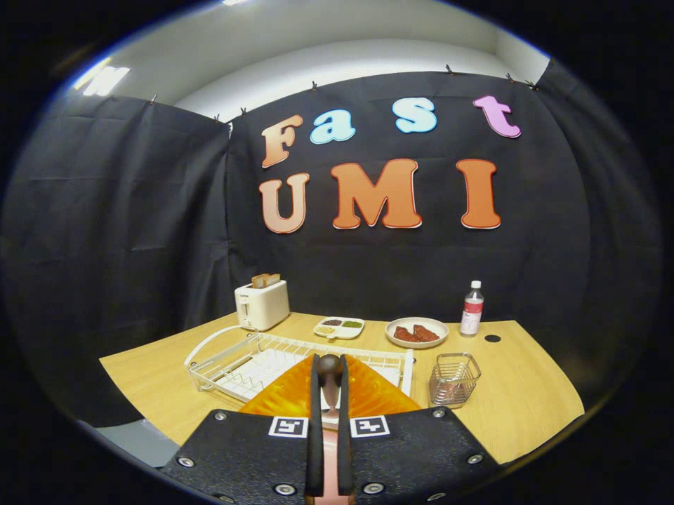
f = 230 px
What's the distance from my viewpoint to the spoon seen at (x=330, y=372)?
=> 11.3 cm
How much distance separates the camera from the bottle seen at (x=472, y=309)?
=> 54.4 cm
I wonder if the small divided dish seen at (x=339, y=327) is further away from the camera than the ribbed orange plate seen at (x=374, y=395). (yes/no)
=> Yes
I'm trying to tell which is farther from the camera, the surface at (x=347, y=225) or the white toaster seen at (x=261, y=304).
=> The surface at (x=347, y=225)
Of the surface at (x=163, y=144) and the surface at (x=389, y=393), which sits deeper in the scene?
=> The surface at (x=163, y=144)
